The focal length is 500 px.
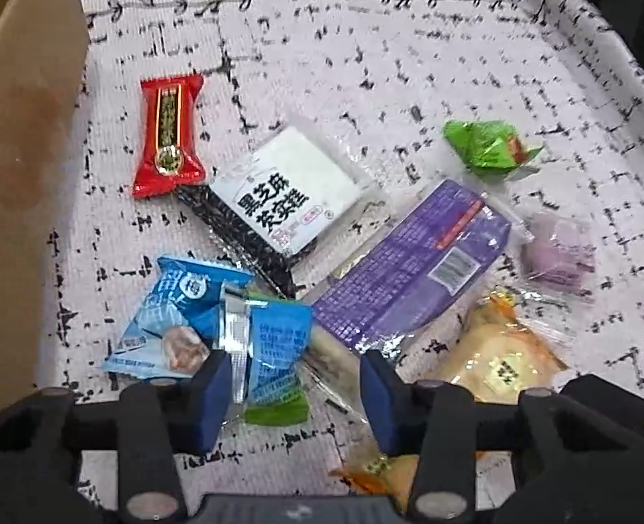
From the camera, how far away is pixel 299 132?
24.2cm

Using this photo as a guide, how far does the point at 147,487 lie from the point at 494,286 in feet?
0.689

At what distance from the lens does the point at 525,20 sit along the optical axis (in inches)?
13.39

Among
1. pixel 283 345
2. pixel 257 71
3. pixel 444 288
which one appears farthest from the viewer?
pixel 257 71

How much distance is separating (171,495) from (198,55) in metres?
0.248

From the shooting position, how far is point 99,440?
0.086 metres

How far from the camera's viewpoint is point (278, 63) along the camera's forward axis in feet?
0.864

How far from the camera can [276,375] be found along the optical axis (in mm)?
171

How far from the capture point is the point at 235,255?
0.199 metres

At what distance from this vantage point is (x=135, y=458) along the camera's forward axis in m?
0.071

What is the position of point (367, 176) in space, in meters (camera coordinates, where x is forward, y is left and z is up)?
(0.239, -0.022, 0.042)

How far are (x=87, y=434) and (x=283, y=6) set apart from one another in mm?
277

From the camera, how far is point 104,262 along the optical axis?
19.7 centimetres

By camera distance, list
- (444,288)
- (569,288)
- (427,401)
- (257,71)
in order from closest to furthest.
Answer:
(427,401)
(444,288)
(569,288)
(257,71)

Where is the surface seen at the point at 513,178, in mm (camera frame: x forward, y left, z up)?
(265, -110, 47)

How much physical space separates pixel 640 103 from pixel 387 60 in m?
0.194

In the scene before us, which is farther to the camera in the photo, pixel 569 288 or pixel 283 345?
pixel 569 288

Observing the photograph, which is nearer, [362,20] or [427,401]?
[427,401]

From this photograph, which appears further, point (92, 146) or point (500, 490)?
point (92, 146)

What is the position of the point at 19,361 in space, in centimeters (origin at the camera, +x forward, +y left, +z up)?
(14.3, 10.2, -3.5)

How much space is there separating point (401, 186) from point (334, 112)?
5.5 centimetres

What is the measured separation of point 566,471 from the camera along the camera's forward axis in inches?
2.53

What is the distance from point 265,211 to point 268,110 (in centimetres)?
8.0
